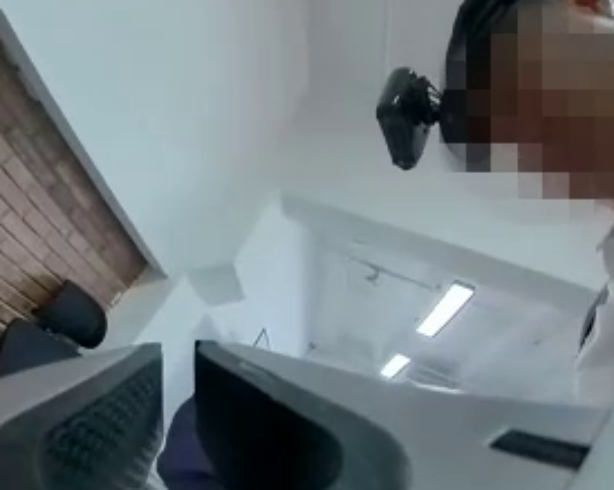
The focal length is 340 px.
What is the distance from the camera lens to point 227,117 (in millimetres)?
1383

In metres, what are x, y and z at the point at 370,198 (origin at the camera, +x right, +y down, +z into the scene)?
(0.312, -0.221, 1.718)

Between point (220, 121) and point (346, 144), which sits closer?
point (220, 121)

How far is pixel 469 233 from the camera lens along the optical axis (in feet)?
5.302

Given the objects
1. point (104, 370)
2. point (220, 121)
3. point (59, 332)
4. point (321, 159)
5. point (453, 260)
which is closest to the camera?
point (104, 370)

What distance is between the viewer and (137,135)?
916 millimetres

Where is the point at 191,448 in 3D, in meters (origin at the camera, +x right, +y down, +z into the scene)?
(-0.073, 0.153, 0.229)

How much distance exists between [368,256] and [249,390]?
3.625 m

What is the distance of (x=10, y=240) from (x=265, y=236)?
3.934 ft

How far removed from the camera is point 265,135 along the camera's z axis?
5.945 feet

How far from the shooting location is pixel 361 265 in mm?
3819

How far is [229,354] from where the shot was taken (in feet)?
0.341

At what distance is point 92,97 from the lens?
699 mm

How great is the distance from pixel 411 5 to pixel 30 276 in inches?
88.33

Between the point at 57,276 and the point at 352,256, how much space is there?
3099 millimetres

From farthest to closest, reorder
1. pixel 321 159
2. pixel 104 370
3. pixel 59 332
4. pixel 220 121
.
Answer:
pixel 321 159, pixel 220 121, pixel 59 332, pixel 104 370

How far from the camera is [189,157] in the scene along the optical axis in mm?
1222

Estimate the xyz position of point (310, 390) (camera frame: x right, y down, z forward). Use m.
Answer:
(0.002, 0.039, 0.093)

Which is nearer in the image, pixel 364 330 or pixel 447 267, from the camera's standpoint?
pixel 447 267

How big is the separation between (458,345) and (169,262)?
4145mm

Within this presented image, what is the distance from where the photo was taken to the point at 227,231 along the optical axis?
5.123 ft

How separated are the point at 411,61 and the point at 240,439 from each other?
7.559 ft

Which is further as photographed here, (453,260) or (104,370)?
(453,260)
